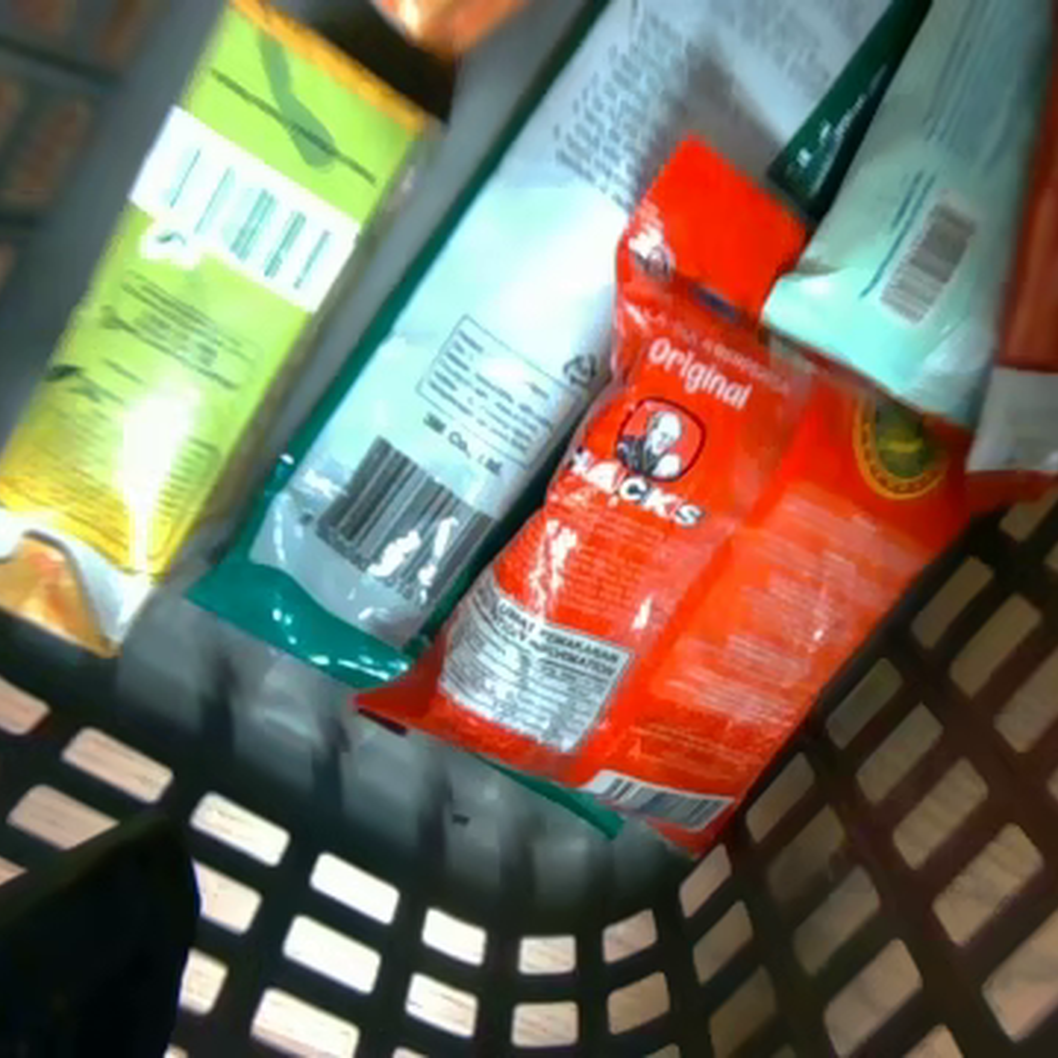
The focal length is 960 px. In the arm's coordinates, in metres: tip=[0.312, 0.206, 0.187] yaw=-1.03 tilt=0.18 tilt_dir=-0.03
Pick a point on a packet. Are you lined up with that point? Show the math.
Packet: pixel (292, 133)
Spot straight below the gripper: (589, 528)
Gap right in the image ≈ -0.053 m
Gap up in the image ≈ 0.077 m
Image right, in the arm's axes = (cos(yaw), sin(yaw)) = (cos(-1.03), sin(-1.03)) = (0.515, -0.857)
Image up, in the arm's axes = (-sin(yaw), cos(yaw)) = (0.857, 0.515)
Move = gap right · image right + gap up · image up = -0.053 · (0.515, -0.857) + 0.077 · (0.857, 0.515) = (0.039, 0.085) m
Goal = tip + move = (0.312, 0.206) + (0.039, 0.085) = (0.351, 0.291) m
Distance to move = √(0.039² + 0.085²) = 0.094 m
Lined up (within 0.02 m)? 0.094 ≥ 0.02, so no
